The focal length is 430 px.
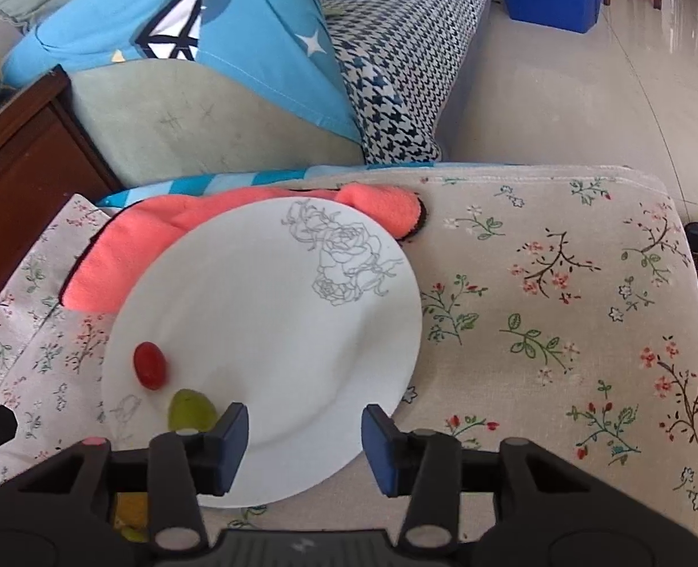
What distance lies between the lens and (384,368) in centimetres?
20.7

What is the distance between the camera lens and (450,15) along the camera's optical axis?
714 millimetres

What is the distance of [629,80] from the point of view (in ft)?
3.09

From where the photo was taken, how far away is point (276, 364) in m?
0.23

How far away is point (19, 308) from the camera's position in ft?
1.06

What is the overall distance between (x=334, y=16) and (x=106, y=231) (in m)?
0.39

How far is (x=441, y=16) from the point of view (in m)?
0.67

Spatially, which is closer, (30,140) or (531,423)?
(531,423)

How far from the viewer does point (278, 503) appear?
18.1cm

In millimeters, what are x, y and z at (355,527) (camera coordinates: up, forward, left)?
(-108, 168, -5)

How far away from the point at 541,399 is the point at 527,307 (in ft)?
0.18

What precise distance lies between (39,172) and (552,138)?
3.114 feet

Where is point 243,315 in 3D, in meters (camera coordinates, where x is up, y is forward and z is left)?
(-0.019, 0.255, 0.065)

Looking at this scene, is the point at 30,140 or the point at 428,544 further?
the point at 30,140

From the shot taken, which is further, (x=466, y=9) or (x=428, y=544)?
(x=466, y=9)

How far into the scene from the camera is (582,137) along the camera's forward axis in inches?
32.26

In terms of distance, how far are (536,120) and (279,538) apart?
1.05 meters
